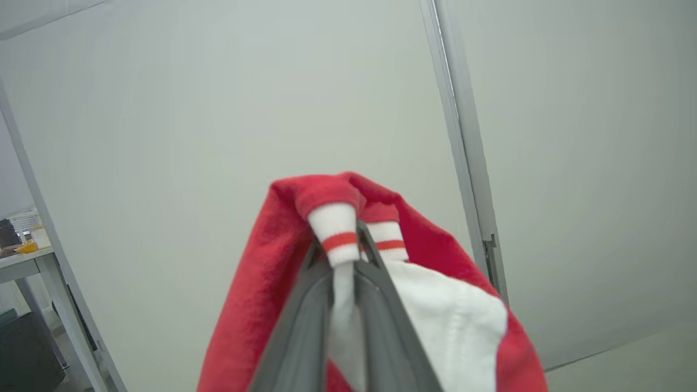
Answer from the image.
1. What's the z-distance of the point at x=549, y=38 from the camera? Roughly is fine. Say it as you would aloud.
Five hundred seventy-nine millimetres
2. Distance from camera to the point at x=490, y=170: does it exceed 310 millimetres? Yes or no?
Yes
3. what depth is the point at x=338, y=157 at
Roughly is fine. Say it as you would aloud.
Five hundred ninety-five millimetres
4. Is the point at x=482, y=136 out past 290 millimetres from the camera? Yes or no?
Yes
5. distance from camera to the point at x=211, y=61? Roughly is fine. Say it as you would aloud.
Five hundred forty-nine millimetres
